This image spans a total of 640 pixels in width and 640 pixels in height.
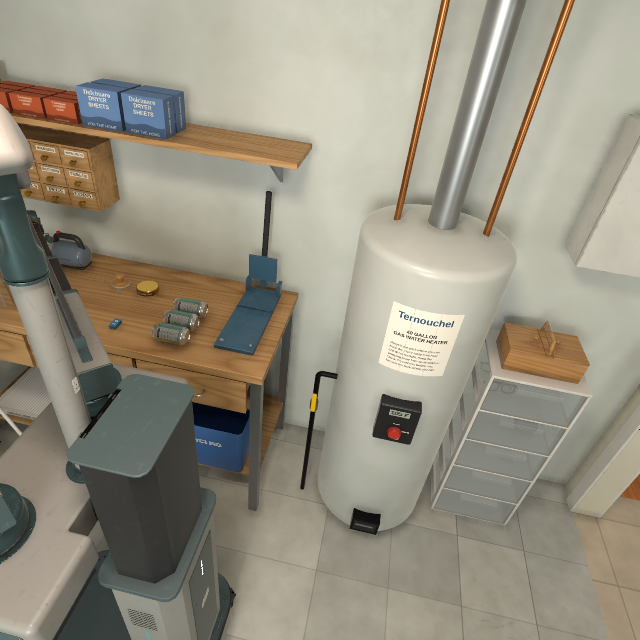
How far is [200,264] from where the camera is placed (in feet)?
6.594

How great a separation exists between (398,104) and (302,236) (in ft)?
1.984

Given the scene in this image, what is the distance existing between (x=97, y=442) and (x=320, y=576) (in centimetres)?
146.1

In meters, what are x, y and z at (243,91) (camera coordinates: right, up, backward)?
(-0.263, 0.786, -1.556)

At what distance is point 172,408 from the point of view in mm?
861

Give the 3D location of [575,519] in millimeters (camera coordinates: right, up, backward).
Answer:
(1262, -985, -2236)

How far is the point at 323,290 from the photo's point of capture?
6.460 ft

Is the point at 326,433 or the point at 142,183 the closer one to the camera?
the point at 142,183

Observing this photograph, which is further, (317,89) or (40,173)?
(40,173)

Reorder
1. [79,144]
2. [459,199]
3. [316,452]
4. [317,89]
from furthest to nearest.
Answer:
1. [316,452]
2. [79,144]
3. [317,89]
4. [459,199]

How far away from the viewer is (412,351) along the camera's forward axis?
4.648ft

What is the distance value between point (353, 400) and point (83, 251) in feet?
4.246

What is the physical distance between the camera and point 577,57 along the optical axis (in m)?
1.330

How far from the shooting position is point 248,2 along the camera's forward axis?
1403 millimetres

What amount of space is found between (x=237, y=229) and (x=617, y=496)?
7.039 feet

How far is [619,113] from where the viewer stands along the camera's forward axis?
54.78 inches

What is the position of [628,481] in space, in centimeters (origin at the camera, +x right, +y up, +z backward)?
(141.3, -74.0, -207.3)

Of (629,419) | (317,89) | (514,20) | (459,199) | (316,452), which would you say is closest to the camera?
(514,20)

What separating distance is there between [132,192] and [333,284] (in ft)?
2.995

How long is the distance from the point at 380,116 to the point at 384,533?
175.6cm

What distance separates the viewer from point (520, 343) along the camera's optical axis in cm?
167.0

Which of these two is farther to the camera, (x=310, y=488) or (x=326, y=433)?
(x=310, y=488)

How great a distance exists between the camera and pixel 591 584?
199.0cm
